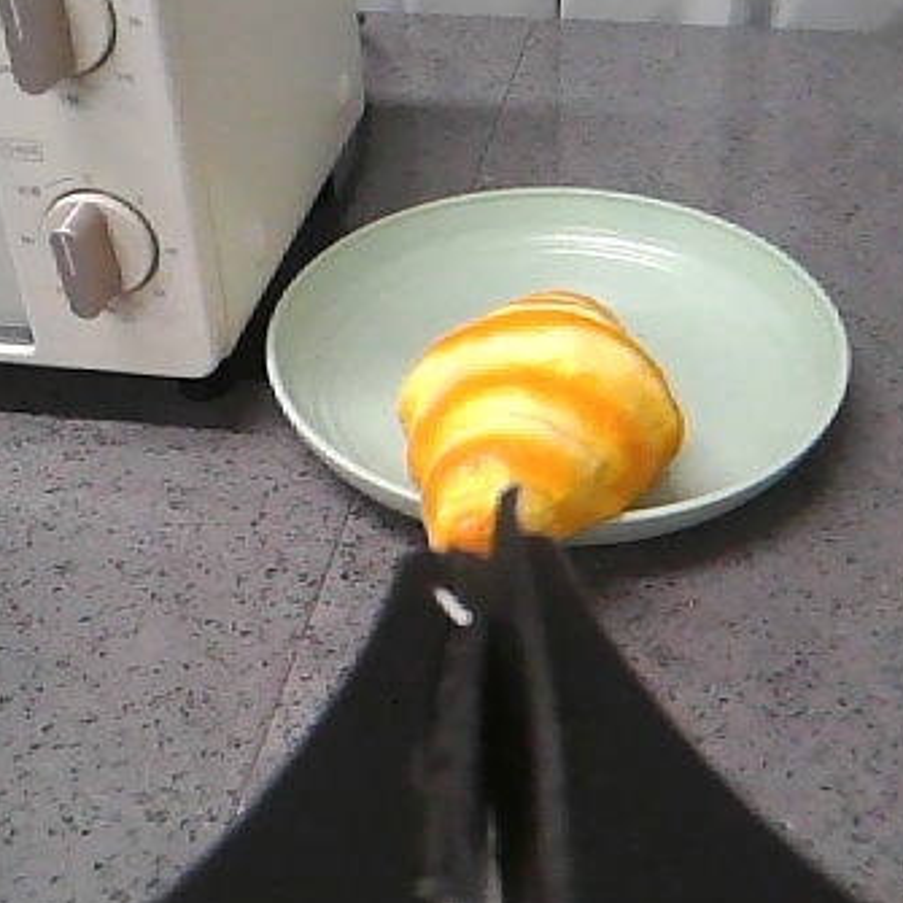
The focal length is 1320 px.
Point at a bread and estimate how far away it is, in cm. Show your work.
Position in the image: (535, 397)
Edges: (410, 470), (661, 370)
Size in pixels = √((661 − 410)² + (470 − 370)²) = 270 px
Actual size ≈ 7.6 cm
Depth = focal length × actual size ÷ size in pixels = 1320 × 7.6 ÷ 270 = 37.2 cm
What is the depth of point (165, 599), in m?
0.387
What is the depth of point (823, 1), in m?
0.733
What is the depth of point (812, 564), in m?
0.394
